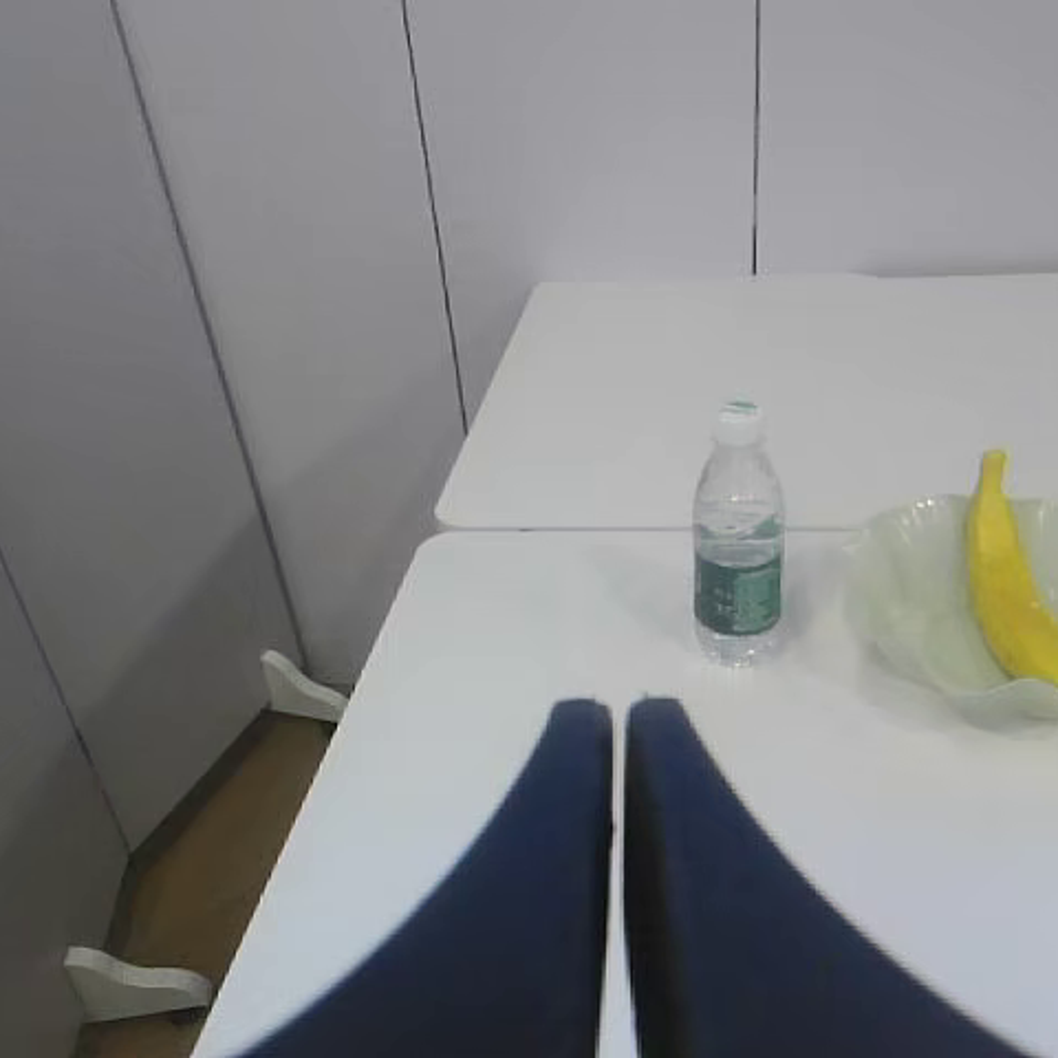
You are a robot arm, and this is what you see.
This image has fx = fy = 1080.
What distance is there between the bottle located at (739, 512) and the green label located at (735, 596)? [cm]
Going straight from the bottle located at (739, 512) to the green label located at (735, 596) covers 5.7 cm.
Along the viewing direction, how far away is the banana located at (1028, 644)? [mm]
The banana located at (1028, 644) sits 651 mm from the camera.
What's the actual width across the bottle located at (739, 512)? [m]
Side to side, the width of the bottle located at (739, 512) is about 0.054 m.
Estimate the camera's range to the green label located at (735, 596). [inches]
The green label located at (735, 596) has a depth from the camera of 26.6 in.
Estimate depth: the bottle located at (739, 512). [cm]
Relative to the camera, the bottle located at (739, 512) sits at a depth of 65.5 cm.
